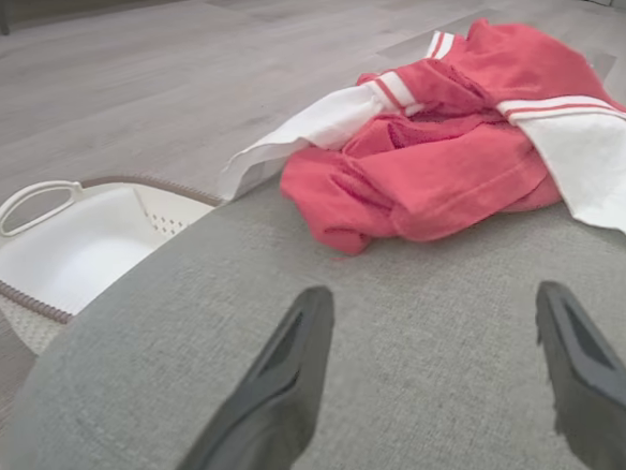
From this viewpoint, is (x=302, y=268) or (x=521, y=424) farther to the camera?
(x=302, y=268)

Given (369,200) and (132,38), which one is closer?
(369,200)

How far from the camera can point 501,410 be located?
0.661 feet

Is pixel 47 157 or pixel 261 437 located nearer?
pixel 261 437

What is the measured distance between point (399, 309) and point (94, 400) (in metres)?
0.132

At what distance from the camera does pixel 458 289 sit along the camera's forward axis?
0.254 metres

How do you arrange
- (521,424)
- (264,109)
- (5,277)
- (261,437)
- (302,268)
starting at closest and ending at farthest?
(261,437) < (521,424) < (302,268) < (5,277) < (264,109)

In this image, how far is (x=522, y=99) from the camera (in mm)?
303

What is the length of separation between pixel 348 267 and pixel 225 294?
0.061 meters

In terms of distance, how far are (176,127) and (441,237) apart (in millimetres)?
1064

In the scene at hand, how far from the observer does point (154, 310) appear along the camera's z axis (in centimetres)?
26.5

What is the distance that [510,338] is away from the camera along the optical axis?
8.94 inches

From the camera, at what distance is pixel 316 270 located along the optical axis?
0.891 feet

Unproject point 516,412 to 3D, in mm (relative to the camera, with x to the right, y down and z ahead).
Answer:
(82, 73, 200)

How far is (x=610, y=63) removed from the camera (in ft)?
6.683

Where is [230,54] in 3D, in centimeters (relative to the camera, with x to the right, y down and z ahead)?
(-23.7, -54.3, 168.3)

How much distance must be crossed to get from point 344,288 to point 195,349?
72 millimetres

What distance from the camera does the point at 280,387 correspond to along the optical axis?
0.082 metres

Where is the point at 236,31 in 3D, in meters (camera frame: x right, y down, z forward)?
(-0.246, -0.680, 1.870)

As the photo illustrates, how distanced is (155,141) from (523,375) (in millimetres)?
1100

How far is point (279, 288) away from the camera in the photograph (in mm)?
266

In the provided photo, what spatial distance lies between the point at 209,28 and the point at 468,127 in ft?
5.747

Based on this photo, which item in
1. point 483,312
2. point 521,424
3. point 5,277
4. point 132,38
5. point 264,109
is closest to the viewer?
point 521,424
